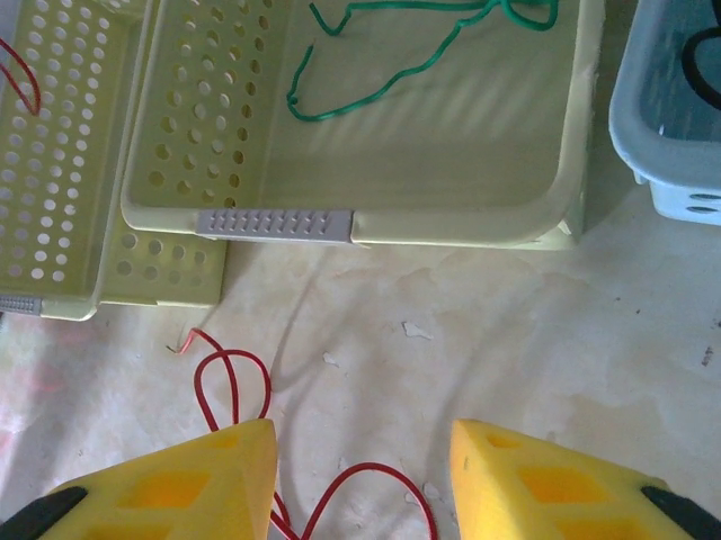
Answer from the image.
the blue basket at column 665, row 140 side-to-side offset relative to the gripper:
Right: 6.6 cm
vertical error from the gripper axis to the blue basket, wrist view:
Up: 5.7 cm
